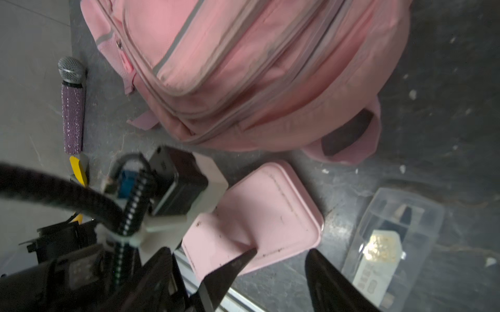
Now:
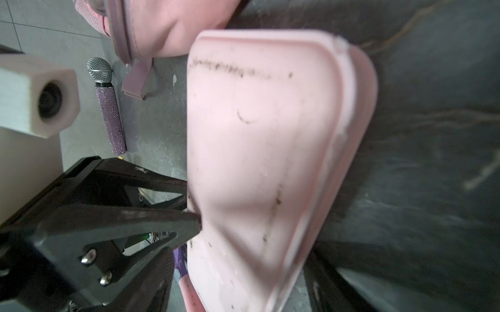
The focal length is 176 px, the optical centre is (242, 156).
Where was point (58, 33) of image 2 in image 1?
[9, 5]
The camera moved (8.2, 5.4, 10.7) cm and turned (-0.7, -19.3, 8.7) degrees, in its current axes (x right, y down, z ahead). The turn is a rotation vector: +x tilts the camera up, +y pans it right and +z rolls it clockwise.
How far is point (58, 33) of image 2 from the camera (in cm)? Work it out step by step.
Same point in image 1: (9, 5)
Lens distortion: small, but non-square pixels can throw off triangulation
Estimated depth ≈ 51.6 cm
